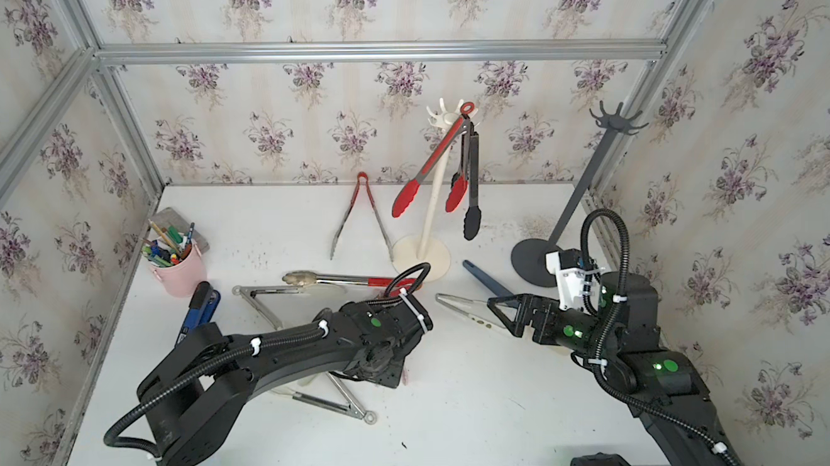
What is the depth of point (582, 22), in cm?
96.3
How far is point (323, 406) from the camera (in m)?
0.853
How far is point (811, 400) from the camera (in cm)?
70.5
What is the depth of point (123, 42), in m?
0.957
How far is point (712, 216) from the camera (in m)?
0.891
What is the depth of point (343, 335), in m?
0.576
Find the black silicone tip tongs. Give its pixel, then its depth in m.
(473, 219), 0.877 m
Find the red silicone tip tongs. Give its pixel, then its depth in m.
(408, 191), 0.839 m
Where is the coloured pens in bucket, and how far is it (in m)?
(168, 246), 0.976 m
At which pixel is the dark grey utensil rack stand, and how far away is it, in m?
(529, 254), 1.100 m
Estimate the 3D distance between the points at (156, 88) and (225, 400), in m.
0.851
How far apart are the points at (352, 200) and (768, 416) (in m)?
0.914
